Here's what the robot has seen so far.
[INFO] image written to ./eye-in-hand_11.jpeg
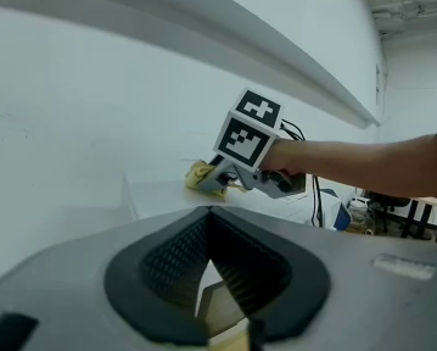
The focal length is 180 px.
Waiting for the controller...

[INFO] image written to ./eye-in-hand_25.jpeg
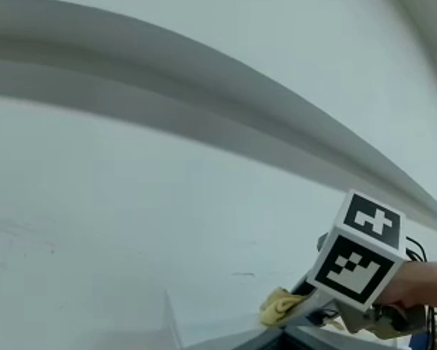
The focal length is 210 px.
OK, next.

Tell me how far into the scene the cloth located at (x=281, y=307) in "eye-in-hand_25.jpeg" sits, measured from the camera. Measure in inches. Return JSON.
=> {"answer_in": 9.0}
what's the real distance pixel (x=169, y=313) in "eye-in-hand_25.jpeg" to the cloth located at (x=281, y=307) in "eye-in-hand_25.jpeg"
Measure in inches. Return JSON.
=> {"answer_in": 15.1}
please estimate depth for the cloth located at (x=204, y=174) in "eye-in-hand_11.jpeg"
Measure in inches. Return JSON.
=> {"answer_in": 13.3}
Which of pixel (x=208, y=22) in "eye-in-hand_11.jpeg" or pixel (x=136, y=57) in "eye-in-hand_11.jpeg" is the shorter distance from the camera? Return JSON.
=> {"answer": "pixel (x=136, y=57) in \"eye-in-hand_11.jpeg\""}
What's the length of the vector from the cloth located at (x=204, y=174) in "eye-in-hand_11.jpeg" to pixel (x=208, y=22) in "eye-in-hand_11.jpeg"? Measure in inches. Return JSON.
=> {"answer_in": 21.4}
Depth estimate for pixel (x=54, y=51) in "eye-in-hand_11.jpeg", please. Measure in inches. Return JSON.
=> {"answer_in": 11.2}
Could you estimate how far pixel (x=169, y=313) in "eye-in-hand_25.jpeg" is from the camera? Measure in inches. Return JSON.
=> {"answer_in": 19.2}
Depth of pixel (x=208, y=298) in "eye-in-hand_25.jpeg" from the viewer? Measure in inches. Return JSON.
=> {"answer_in": 20.9}
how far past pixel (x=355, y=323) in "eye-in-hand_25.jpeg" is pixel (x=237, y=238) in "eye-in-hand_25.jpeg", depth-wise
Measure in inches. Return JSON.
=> {"answer_in": 17.7}
